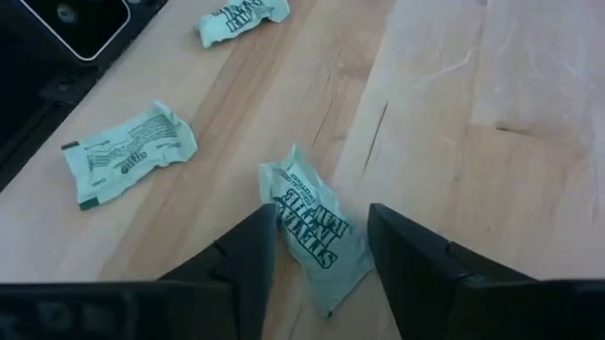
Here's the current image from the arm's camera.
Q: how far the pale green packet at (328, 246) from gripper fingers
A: 1.0 cm
